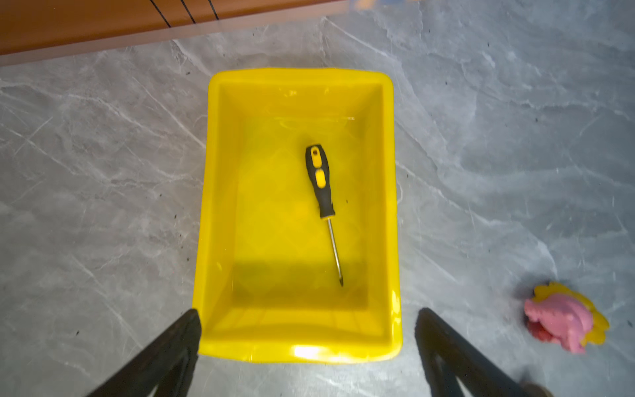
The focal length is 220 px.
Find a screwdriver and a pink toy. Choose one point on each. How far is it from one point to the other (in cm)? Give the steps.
Screwdriver: pixel (316, 156), depth ≈ 25.3 cm
Pink toy: pixel (563, 316), depth ≈ 21.8 cm
Difference across the image ≈ 28.6 cm
Depth difference = 25.3 - 21.8 = 3.5 cm
Total distance = √(difference across the image² + depth difference²) = √(28.6² + 3.5²) = 28.8 cm
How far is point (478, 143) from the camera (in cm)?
28.5
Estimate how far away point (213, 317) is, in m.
0.209
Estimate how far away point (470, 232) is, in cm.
27.0
